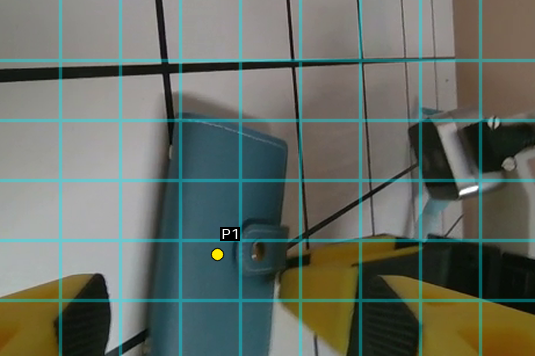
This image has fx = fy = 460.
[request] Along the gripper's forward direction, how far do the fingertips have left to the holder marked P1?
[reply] Estimated 2.9 in.
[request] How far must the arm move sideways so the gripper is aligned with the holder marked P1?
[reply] I'd say 0.3 in to the left.
